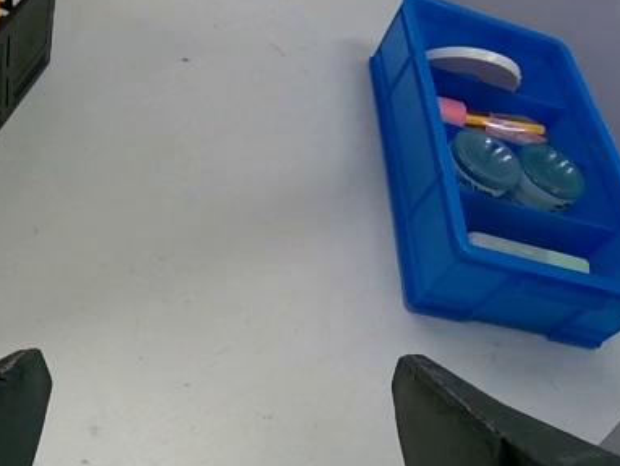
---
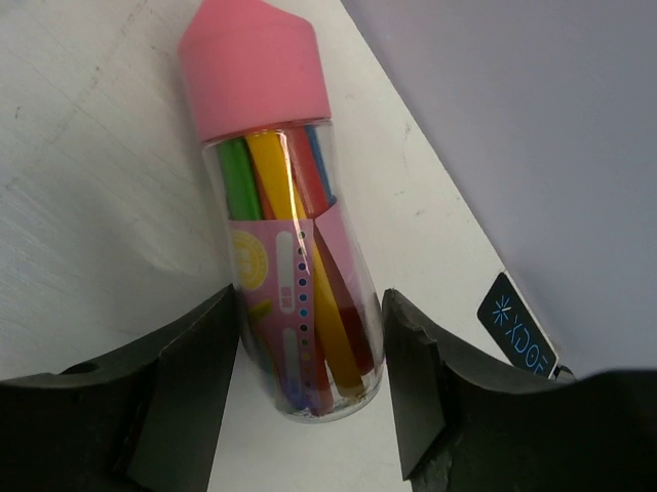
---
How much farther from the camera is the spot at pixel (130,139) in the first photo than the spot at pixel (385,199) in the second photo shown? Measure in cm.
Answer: 32.7 cm
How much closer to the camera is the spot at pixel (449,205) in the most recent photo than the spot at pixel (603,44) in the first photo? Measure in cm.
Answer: 59.0 cm
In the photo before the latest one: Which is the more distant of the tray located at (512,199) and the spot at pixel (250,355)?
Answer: the tray located at (512,199)
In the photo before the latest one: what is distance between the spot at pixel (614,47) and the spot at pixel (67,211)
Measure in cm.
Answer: 65.9 cm
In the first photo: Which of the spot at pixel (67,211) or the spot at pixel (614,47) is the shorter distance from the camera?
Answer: the spot at pixel (67,211)
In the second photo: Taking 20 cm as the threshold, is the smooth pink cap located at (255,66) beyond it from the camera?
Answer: no
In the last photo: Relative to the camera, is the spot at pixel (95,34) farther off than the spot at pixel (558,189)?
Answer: no
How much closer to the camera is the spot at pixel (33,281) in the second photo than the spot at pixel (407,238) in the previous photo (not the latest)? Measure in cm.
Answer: 42.4 cm
